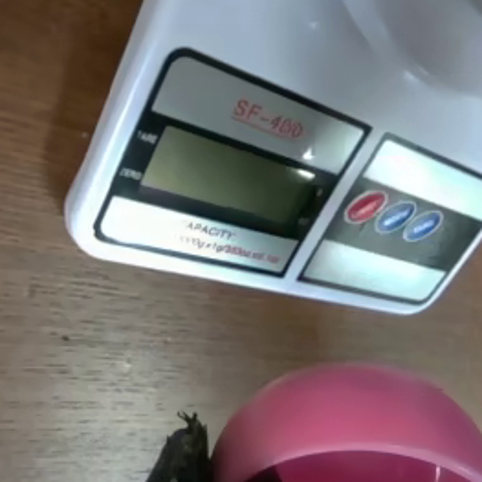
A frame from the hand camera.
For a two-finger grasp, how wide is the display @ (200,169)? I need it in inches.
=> approx. 0.7 in
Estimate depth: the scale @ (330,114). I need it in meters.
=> approx. 0.169 m
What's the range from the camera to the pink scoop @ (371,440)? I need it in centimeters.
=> approx. 6.9 cm
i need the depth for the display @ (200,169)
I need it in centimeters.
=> approx. 16.3 cm
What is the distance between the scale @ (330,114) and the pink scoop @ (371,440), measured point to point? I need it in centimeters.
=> approx. 11.8 cm
